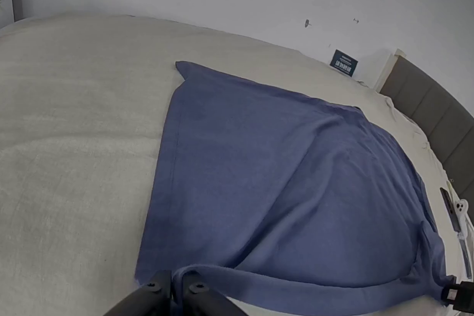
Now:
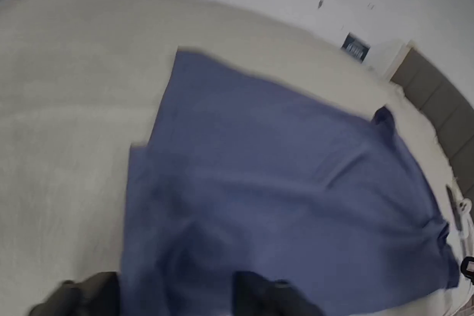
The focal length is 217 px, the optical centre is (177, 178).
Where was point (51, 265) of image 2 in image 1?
[50, 279]
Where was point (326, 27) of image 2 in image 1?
[314, 47]
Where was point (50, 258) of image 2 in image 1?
[49, 272]
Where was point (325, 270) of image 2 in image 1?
[306, 282]
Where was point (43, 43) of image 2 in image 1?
[43, 74]
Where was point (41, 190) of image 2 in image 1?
[42, 212]
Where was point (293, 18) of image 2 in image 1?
[281, 40]
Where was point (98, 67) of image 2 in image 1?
[93, 99]
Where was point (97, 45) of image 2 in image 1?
[93, 78]
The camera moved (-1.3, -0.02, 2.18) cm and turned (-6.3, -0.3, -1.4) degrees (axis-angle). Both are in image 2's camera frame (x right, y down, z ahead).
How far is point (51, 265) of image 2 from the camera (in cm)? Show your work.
Same point in image 1: (50, 279)
Lens distortion: too large to triangulate
Estimated depth ≈ 13.4 cm
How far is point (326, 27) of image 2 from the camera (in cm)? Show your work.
Same point in image 1: (314, 47)
Lens distortion: too large to triangulate
Estimated depth ≈ 75.9 cm
